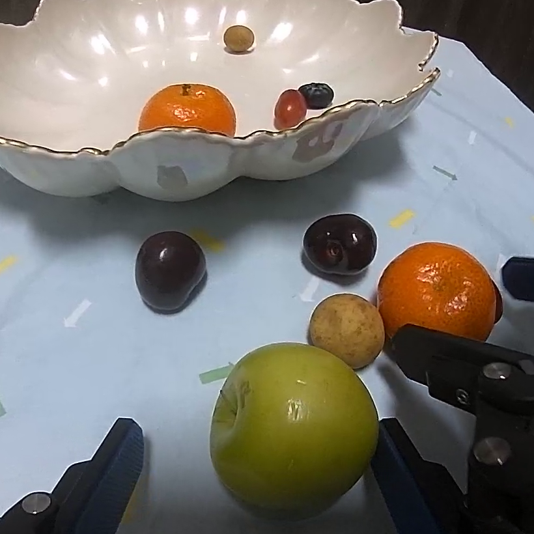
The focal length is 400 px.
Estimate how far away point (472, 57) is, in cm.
28.3
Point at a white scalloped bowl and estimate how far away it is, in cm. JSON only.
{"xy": [56, 94], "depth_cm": 22.0}
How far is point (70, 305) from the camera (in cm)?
15.4
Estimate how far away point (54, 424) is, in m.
0.129
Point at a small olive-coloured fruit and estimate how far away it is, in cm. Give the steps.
Position in the image: (345, 326)
Opposite edges: (316, 308), (382, 348)
Span in the image = sqrt((382 - 316)**2 + (348 - 308)**2) = 77 px
Real span ~ 2.7 cm
Depth = focal length * real span / span in the image = 400 * 2.7 / 77 = 14.0 cm
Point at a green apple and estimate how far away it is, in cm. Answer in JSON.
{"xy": [294, 417], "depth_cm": 9.4}
